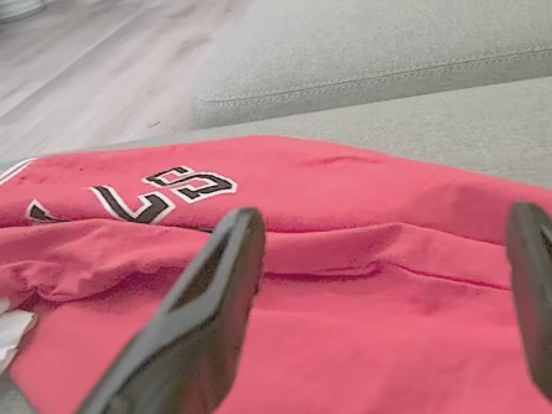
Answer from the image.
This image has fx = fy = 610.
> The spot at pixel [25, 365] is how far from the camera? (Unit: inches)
10.4
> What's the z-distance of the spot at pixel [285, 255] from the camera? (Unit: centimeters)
24.3
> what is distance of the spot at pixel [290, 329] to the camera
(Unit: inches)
8.4
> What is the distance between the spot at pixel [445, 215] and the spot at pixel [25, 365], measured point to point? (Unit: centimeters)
17.7
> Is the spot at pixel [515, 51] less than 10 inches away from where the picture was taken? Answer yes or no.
No
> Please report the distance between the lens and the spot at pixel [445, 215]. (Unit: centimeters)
23.0
